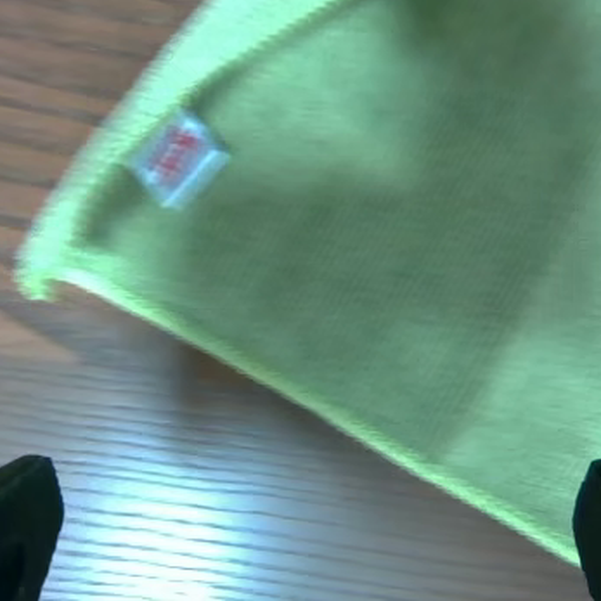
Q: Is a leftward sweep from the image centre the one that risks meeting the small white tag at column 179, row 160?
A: Yes.
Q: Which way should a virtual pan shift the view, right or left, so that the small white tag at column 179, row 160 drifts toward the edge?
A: Right.
